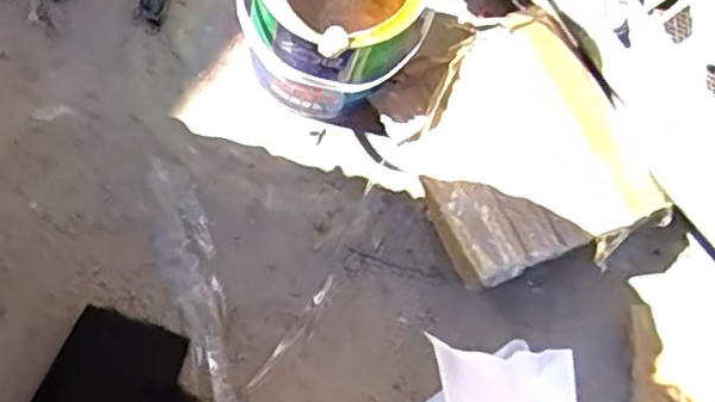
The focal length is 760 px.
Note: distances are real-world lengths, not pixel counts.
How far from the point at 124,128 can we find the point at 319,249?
22.2 cm

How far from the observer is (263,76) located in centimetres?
74.9

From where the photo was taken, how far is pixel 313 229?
2.353 ft

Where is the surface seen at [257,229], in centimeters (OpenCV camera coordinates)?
(-9.6, 2.7, 71.3)

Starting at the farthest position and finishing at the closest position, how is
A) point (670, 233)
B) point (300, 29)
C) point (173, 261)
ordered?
point (670, 233) → point (173, 261) → point (300, 29)

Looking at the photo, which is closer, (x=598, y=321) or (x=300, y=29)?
(x=300, y=29)

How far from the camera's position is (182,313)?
667 mm

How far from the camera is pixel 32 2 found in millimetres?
740

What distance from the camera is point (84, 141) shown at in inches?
27.78

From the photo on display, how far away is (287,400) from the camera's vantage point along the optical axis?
2.174 ft

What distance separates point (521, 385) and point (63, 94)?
48.5cm

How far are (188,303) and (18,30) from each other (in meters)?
0.332

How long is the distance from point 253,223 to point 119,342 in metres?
0.164

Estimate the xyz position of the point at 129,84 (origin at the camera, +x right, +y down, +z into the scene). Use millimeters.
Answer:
(-229, -117, 736)

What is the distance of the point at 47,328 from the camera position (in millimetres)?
647

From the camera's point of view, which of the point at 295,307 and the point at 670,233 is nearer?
the point at 295,307

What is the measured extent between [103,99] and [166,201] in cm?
12.7

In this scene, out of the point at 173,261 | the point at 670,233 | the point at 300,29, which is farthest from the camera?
the point at 670,233

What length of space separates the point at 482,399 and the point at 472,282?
0.134m

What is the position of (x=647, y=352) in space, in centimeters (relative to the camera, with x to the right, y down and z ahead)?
(23.8, 12.6, 70.5)

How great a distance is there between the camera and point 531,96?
0.686m

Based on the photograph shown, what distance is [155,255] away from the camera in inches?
26.79

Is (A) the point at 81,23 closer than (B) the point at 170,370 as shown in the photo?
No
